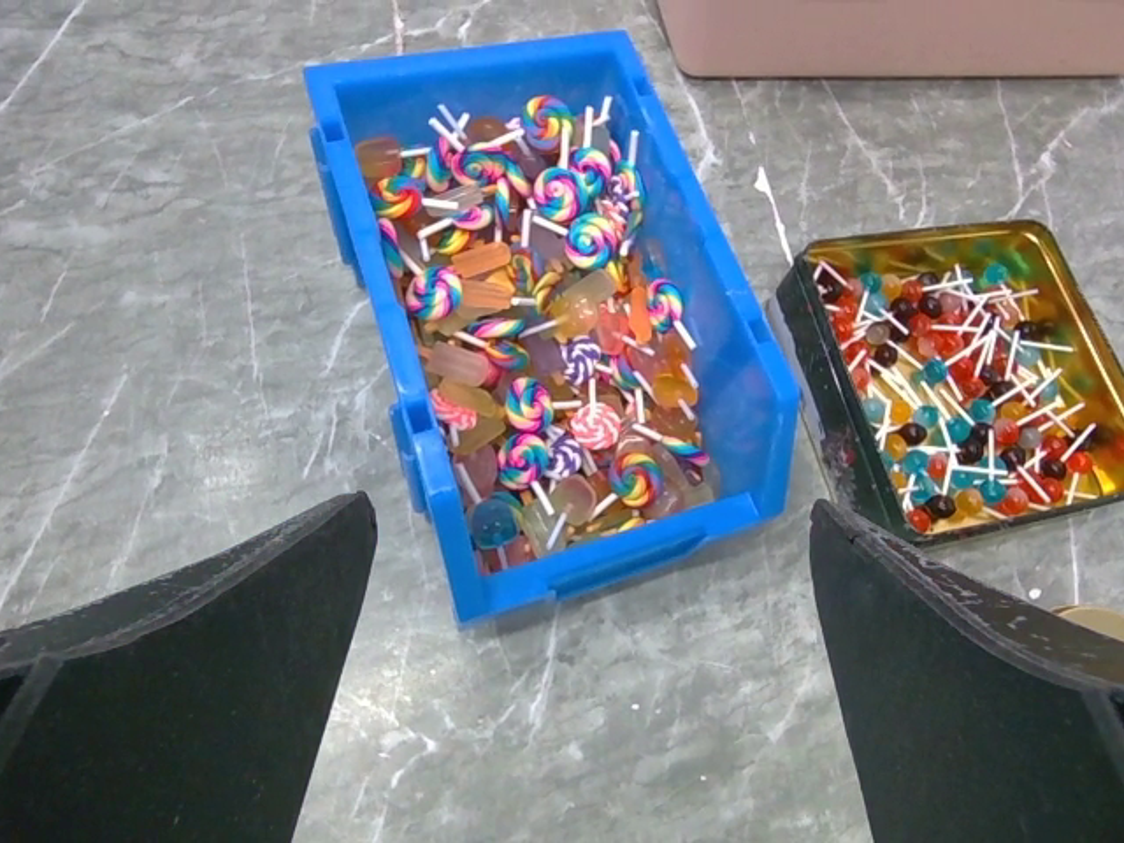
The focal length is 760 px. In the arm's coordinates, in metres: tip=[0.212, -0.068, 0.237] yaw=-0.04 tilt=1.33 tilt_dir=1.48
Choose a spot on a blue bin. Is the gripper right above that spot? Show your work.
Blue bin: at (376, 95)
Where the gripper would land: (507, 666)
Offset right in the picture ≈ -0.083 m
Offset up in the picture ≈ 0.226 m
Picture right, in the arm's axes = (cos(yaw), sin(yaw)) = (cos(-0.04), sin(-0.04)) = (0.999, -0.040)
Picture up, in the arm's axes = (-sin(yaw), cos(yaw)) = (0.040, 0.999)
Move = offset right × picture right + offset up × picture up = -0.083 × (0.999, -0.040) + 0.226 × (0.040, 0.999) = (-0.074, 0.229) m
New position = tip + move = (0.212, -0.068) + (-0.074, 0.229) = (0.138, 0.161) m
Distance to move = √((-0.074)² + 0.229²) = 0.241 m
Lined up (within 0.02 m)? 0.241 ≥ 0.02, so no
